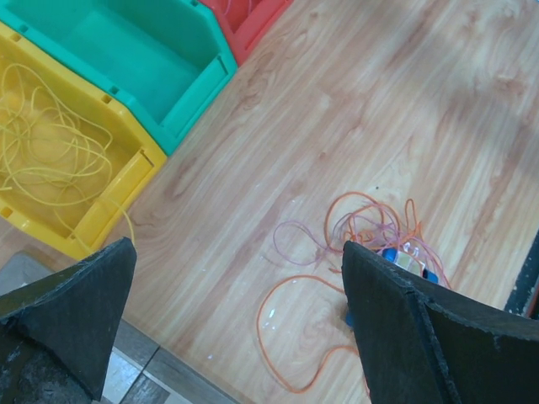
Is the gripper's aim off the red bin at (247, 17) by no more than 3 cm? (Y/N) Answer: N
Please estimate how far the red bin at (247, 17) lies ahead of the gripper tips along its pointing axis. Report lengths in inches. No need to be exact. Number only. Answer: 12
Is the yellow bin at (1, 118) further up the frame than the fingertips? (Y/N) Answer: Y
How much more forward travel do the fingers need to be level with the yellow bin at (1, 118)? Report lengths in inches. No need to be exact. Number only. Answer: 8
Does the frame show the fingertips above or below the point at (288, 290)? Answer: above
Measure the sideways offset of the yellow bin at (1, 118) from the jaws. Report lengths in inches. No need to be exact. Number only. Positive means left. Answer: 9
